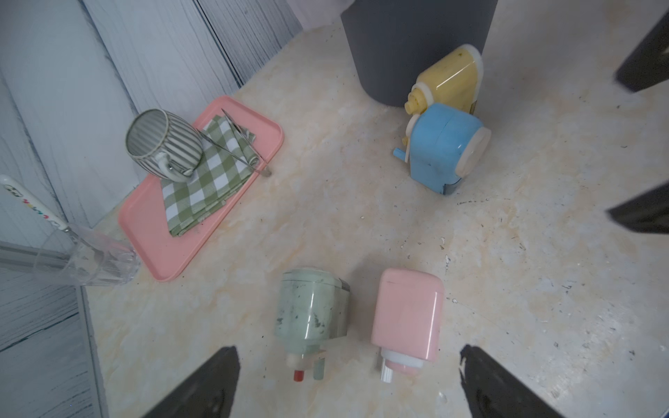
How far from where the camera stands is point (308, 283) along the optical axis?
18.4 cm

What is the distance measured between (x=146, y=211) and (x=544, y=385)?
480 mm

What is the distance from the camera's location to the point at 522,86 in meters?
0.249

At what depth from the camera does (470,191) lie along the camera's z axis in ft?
0.740

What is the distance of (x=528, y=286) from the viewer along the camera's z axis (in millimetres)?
192

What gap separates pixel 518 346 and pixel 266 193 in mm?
287

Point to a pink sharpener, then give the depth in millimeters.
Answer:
(407,315), 157 millimeters

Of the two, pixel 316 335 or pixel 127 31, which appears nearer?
pixel 316 335

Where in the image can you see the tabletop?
[361, 202]

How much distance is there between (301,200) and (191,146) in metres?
0.160

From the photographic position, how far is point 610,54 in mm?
236

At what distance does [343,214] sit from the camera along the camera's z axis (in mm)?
259

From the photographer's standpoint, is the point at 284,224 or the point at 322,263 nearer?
the point at 322,263

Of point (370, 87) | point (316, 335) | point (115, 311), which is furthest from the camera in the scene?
point (115, 311)

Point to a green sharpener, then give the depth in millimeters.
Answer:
(311,311), 180 millimeters

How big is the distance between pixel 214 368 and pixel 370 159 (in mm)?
239

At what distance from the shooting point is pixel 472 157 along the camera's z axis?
18.0 cm

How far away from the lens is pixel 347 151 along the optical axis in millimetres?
282

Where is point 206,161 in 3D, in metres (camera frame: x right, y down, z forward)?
(-0.181, -0.073, 0.313)

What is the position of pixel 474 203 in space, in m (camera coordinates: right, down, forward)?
(0.125, -0.015, 0.221)
